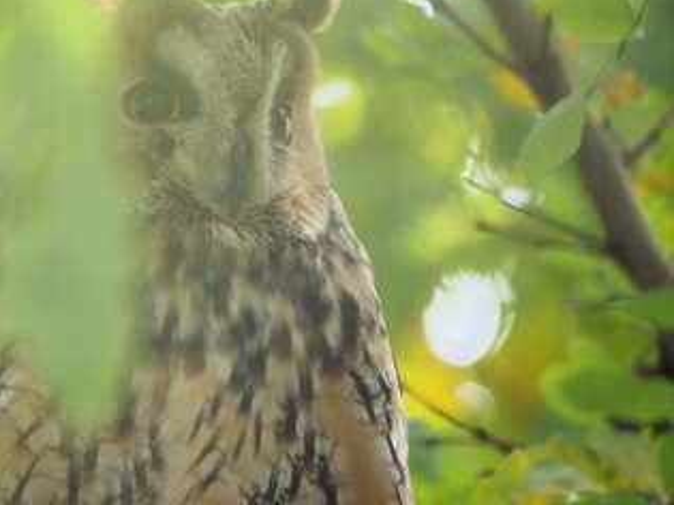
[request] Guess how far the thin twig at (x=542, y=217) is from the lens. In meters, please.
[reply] 0.728 meters
